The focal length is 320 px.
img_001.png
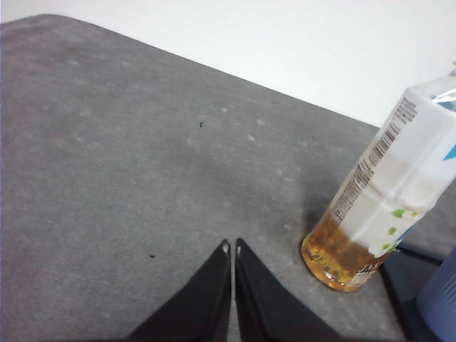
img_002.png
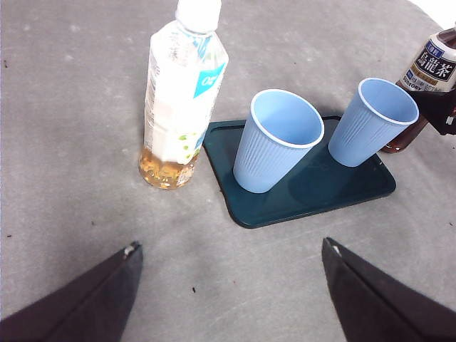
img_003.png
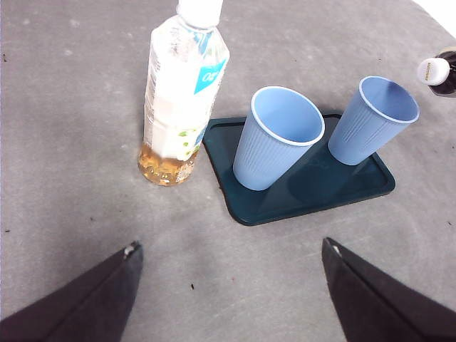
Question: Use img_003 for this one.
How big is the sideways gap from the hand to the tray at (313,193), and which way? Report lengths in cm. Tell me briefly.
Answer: 10.5 cm to the right, approximately.

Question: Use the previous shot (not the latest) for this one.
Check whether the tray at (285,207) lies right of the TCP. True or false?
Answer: true

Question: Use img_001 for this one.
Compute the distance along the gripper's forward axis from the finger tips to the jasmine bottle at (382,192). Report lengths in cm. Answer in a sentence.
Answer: The jasmine bottle at (382,192) is 11.0 cm ahead.

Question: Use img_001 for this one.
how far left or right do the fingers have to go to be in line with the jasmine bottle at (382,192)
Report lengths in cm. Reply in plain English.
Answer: Roughly 10.7 cm to the right for the jasmine bottle at (382,192).

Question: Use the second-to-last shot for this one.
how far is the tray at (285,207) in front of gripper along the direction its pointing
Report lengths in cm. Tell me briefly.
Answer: Roughly 25.5 cm ahead of the tips.

